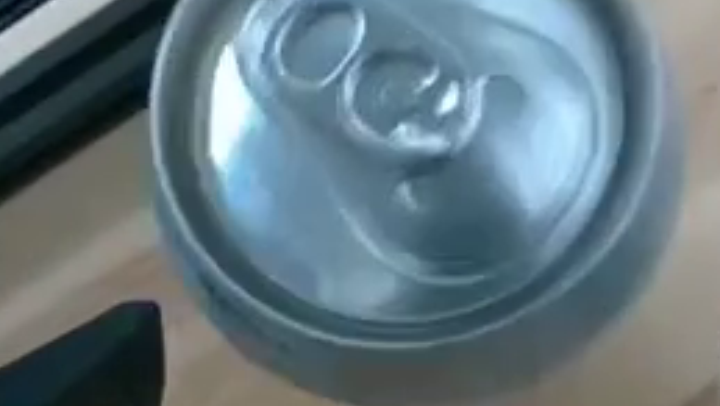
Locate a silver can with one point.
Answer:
(415,168)

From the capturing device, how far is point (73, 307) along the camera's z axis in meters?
0.222

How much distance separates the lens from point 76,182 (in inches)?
9.01

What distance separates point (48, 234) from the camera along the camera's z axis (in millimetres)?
227

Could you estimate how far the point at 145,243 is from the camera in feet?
0.733

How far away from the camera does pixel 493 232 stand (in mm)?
126

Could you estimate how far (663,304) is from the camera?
204 mm

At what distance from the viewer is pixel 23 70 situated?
22.3cm

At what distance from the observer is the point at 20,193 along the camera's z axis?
9.06 inches
